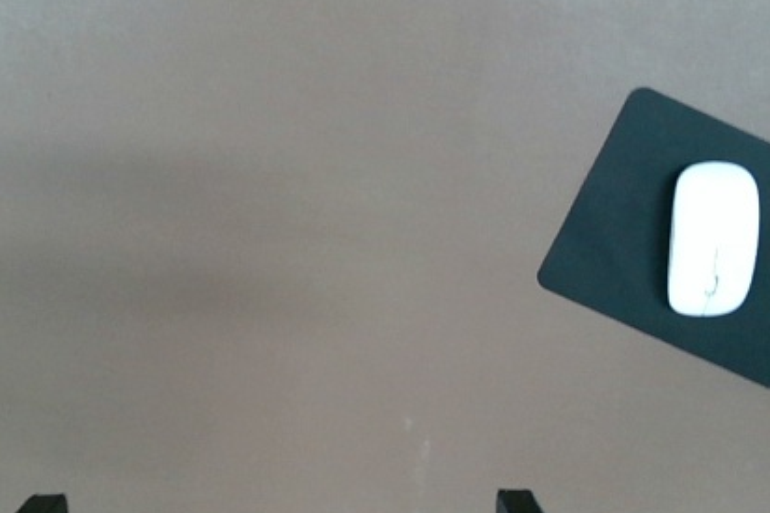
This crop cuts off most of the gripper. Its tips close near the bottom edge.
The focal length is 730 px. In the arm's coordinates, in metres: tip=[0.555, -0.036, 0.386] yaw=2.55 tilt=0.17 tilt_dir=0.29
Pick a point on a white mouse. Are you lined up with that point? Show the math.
White mouse: pixel (718, 206)
Spot straight below the gripper: (375, 199)
Gap right in the picture ≈ 0.241 m
Gap up in the picture ≈ 0.000 m
Picture right, in the arm's axes = (cos(yaw), sin(yaw)) = (cos(2.55), sin(2.55)) = (-0.830, 0.558)
Picture up, in the arm's axes = (-sin(yaw), cos(yaw)) = (-0.558, -0.830)
Move = gap right · picture right + gap up · picture up = 0.241 · (-0.830, 0.558) + 0.000 · (-0.558, -0.830) = (-0.200, 0.134) m
Goal = tip + move = (0.555, -0.036) + (-0.200, 0.134) = (0.355, 0.098) m
Distance to move = √((-0.200)² + 0.134²) = 0.241 m
Lined up (within 0.02 m)? 0.241 ≥ 0.02, so no
